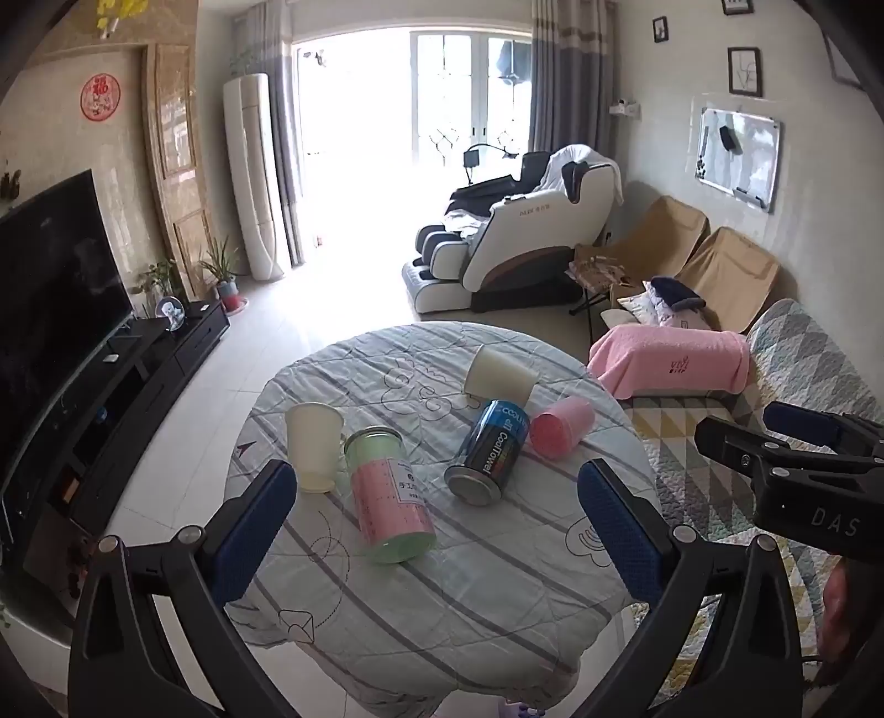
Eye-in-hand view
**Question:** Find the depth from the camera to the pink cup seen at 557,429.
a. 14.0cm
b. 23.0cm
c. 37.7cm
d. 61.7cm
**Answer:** c

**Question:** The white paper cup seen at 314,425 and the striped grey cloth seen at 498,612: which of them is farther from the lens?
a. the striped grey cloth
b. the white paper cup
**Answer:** b

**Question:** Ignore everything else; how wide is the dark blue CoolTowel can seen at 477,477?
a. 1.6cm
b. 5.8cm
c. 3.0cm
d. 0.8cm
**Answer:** b

